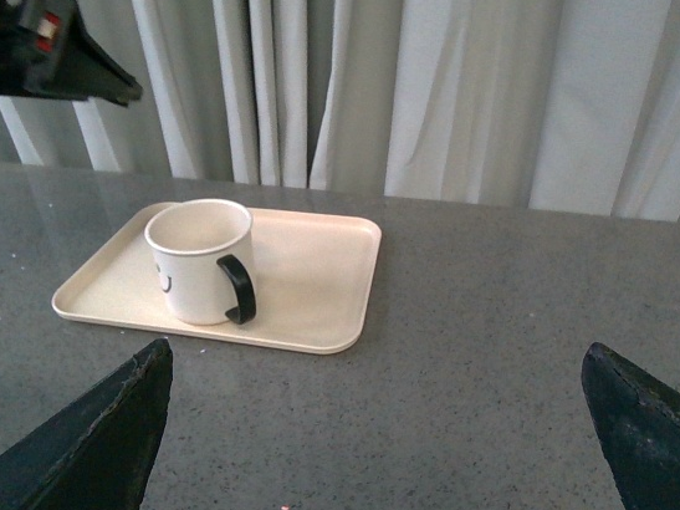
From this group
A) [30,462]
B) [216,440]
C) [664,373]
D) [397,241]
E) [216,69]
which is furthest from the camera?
[216,69]

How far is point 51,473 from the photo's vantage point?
0.064 m

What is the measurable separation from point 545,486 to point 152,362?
0.320 meters

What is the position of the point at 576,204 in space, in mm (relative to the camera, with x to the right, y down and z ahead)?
(296, -63, 618)

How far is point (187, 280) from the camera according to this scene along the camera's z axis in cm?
42.3

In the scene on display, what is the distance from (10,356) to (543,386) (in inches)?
17.65

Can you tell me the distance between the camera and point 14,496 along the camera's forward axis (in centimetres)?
6.0

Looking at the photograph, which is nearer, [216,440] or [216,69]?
[216,440]

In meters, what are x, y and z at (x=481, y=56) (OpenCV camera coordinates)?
(0.158, -0.222, 0.547)

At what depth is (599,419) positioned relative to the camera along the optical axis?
0.307ft

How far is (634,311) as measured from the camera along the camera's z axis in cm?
47.5

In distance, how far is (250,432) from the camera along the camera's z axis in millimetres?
361

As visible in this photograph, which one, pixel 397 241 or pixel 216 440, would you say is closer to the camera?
pixel 216 440

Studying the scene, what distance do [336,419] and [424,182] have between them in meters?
0.374

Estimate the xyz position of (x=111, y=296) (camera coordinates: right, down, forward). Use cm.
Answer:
(-22.8, 4.1, 49.1)

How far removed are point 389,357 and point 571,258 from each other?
0.265m

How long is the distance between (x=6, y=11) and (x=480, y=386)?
41.8 cm

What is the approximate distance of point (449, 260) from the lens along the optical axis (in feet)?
1.798

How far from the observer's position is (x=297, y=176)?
0.681 metres

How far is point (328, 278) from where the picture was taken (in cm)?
51.8

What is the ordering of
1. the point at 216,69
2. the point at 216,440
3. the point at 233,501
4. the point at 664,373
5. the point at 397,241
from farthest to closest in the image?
the point at 216,69 > the point at 397,241 > the point at 664,373 > the point at 216,440 > the point at 233,501

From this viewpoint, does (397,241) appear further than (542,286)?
Yes

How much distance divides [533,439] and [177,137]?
0.572 metres
